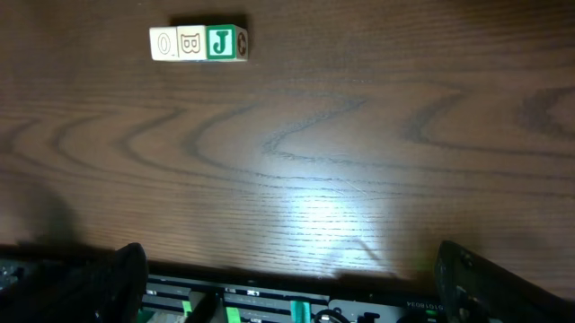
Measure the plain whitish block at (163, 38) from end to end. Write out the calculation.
Actual span ≈ 3.0 cm
Edges: (162, 27), (165, 60)
Span in the image = √((165 - 162)² + (60 - 27)²) = 33 px
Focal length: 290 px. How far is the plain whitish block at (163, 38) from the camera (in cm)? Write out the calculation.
Depth = focal length · actual span / span in the image = 290 · 3.0 / 33 = 26.4 cm
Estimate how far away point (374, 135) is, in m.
0.279
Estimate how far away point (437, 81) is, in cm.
25.1
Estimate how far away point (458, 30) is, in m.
0.237
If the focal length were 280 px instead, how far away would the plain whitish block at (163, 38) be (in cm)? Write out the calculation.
Depth = focal length · actual span / span in the image = 280 · 3.0 / 33 = 25.5 cm
